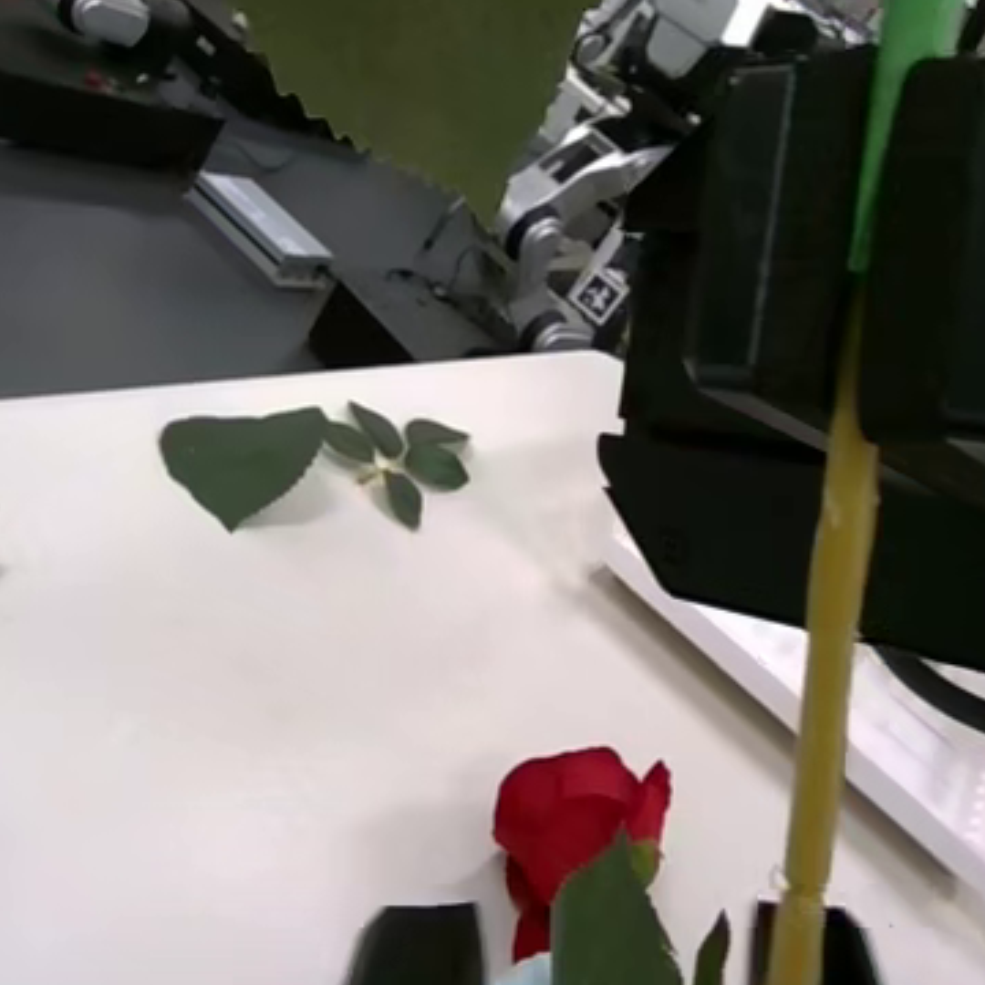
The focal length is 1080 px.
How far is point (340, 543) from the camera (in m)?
0.593
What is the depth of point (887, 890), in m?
0.616
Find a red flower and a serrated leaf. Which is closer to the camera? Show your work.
Red flower: pixel (551, 819), depth ≈ 43.3 cm
Serrated leaf: pixel (231, 471), depth ≈ 56.8 cm
Comparison: 43.3 < 56.8
Answer: red flower
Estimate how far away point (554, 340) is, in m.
2.470
